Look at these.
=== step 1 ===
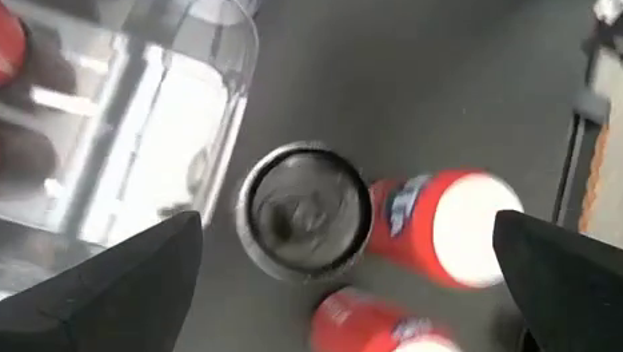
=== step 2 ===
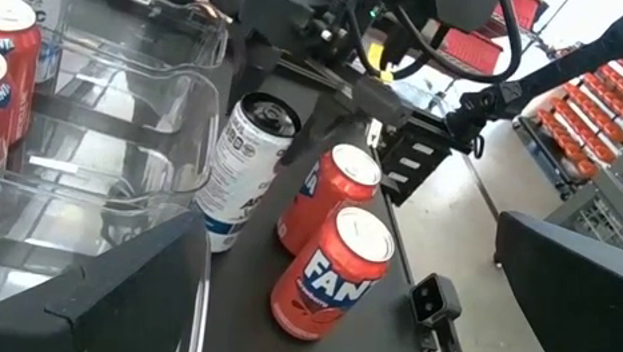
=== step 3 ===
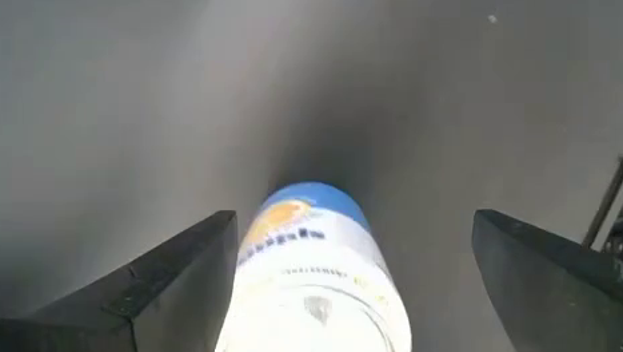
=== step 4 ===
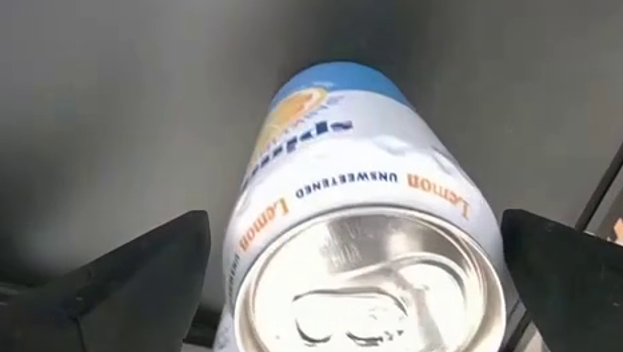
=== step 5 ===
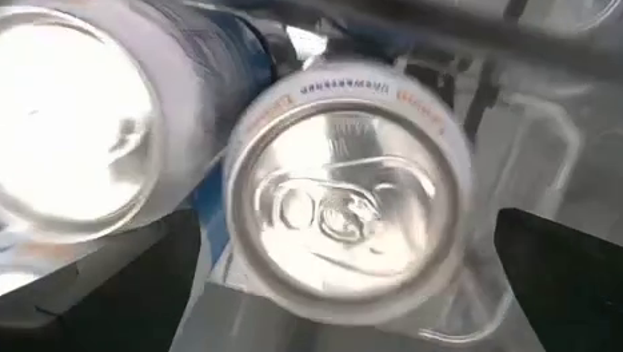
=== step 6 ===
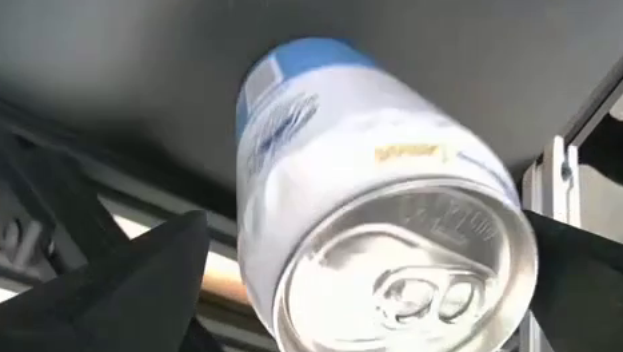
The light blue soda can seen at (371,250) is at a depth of 8 centimetres.
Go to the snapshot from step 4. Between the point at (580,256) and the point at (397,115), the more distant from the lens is the point at (397,115).
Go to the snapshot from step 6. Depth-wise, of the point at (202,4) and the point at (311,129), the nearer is the point at (311,129).
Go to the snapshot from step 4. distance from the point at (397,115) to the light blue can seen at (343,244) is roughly 5 centimetres
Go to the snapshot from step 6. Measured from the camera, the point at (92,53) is 17 centimetres away.
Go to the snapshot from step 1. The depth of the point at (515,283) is 10 centimetres.
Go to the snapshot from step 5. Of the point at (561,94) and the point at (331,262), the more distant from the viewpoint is the point at (561,94).
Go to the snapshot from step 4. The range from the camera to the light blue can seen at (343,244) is 9 centimetres.
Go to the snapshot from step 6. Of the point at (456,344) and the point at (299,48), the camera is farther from the point at (299,48).
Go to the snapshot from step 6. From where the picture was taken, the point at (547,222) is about 9 centimetres away.
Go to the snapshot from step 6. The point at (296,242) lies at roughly 8 centimetres from the camera.
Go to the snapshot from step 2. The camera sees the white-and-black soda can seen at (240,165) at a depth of 35 centimetres.
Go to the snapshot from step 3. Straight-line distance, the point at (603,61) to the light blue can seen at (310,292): 21 centimetres.
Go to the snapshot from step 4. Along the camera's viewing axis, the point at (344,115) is 11 centimetres out.
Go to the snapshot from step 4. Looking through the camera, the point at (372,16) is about 18 centimetres away.
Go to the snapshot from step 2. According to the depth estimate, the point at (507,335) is 197 centimetres from the camera.
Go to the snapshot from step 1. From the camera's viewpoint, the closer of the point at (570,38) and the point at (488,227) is the point at (488,227).
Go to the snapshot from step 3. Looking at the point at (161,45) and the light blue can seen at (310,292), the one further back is the point at (161,45).
